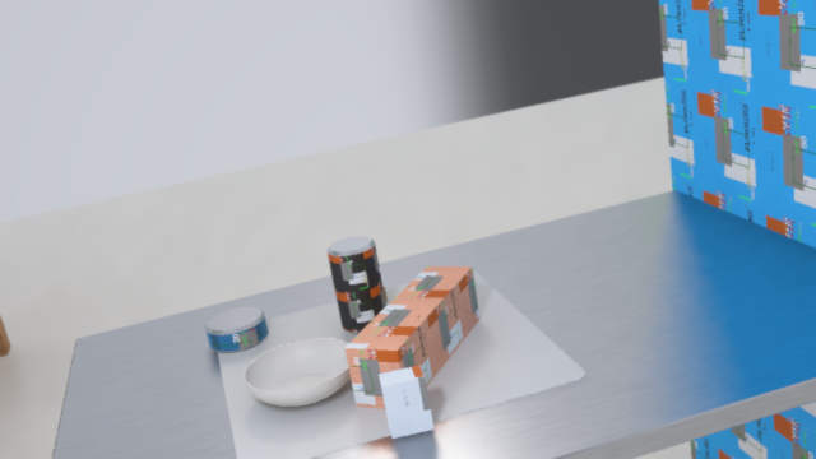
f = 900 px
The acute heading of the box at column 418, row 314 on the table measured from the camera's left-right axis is 66 deg.
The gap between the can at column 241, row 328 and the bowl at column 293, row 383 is 109 millimetres.
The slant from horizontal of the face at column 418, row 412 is 90 deg.
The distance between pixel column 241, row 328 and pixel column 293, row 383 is 157 millimetres.
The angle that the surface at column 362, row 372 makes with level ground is 90 deg.
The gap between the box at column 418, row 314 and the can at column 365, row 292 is 60 millimetres.
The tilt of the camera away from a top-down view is 72 deg.
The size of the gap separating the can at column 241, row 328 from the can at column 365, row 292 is 107 millimetres.
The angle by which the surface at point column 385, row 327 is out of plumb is 90 deg.
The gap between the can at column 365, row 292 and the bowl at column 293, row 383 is 86 millimetres.
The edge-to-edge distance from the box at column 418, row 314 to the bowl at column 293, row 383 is 13 millimetres.
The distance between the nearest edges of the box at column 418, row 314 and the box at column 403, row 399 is 21 millimetres.
